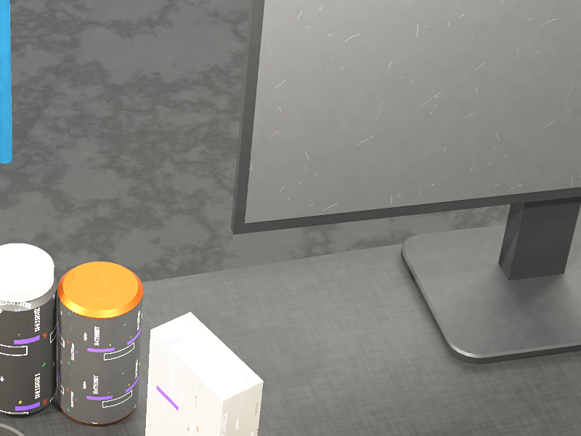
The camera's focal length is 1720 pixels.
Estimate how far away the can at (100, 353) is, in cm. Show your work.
Real size: about 13.3 cm
Endpoints: (100, 261), (100, 424)
Apparent size = 424 - 261 = 163 px
Depth = focal length * real size / apparent size = 1720 * 13.3 / 163 = 140.3 cm
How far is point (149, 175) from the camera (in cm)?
315.1
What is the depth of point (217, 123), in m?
3.30
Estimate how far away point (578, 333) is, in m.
1.51
